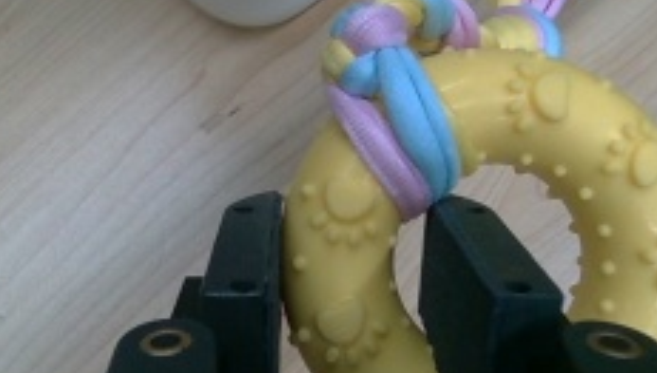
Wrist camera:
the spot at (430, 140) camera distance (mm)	87
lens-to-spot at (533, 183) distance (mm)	245
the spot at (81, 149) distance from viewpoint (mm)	234
